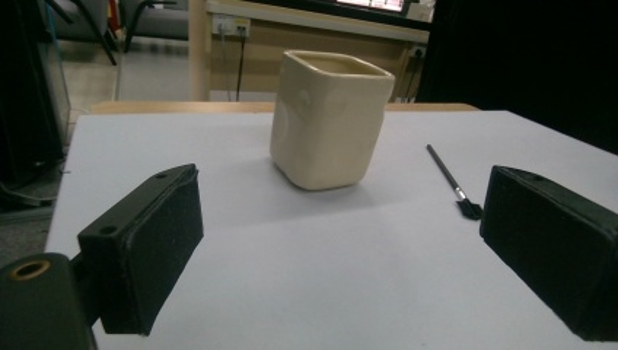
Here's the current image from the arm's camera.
Prompt: Give me the width of the cup, please.
a) 16.4 cm
b) 48.9 cm
c) 9.5 cm
d) 28.4 cm
Response: c) 9.5 cm

Prompt: How far does the cup lie from the point of view of this shot?
a) 23.5 cm
b) 44.6 cm
c) 12.4 cm
d) 6.5 cm
Response: a) 23.5 cm

